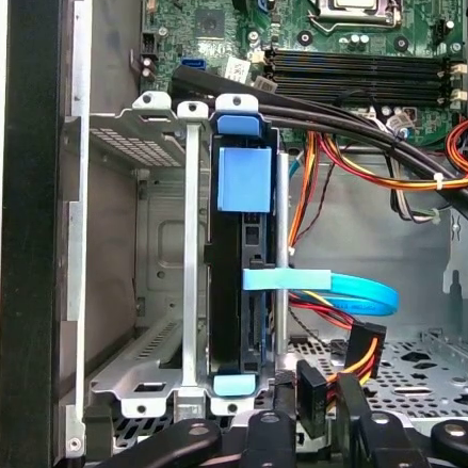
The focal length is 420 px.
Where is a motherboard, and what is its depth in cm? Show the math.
Position in the image: (359, 36)
Endpoints: (140, 54), (463, 54)
Apparent size = 463 - 140 = 323 px
Physical size: about 24.3 cm
Distance from the camera = focal length * physical size / apparent size = 420 * 24.3 / 323 = 31.6 cm
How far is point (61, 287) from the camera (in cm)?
15.2
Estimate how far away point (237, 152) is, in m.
0.171
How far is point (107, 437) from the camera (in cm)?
15.4
